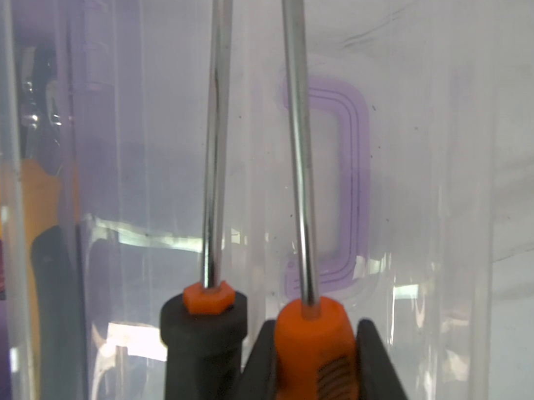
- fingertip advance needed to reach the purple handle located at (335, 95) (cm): 14
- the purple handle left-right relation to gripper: right
